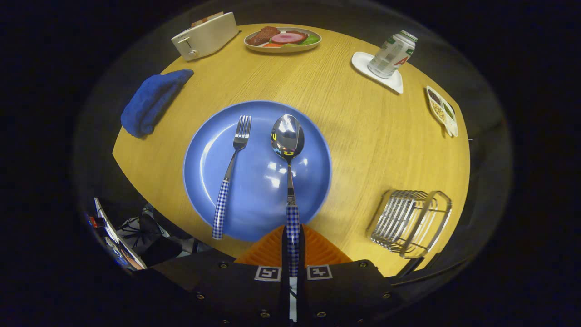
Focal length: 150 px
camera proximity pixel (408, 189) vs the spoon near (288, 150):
The spoon near (288, 150).
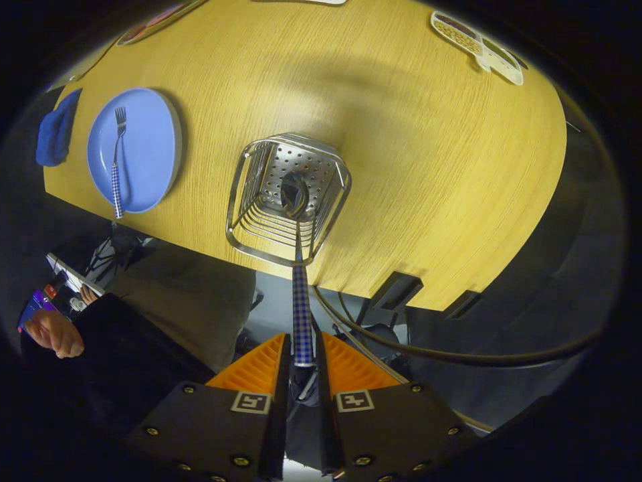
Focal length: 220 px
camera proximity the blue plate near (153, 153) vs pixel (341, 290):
The blue plate near (153, 153).
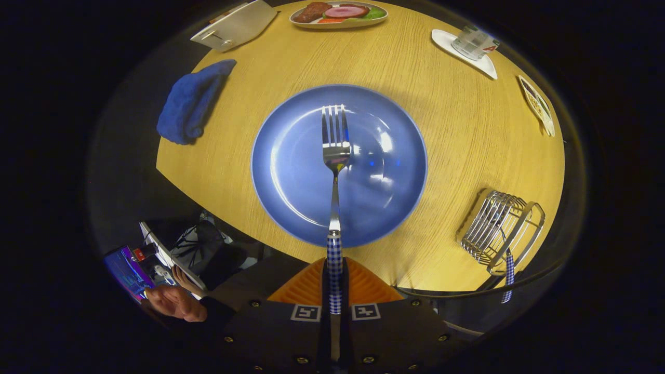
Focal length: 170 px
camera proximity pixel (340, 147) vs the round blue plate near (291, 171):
Pixel (340, 147).
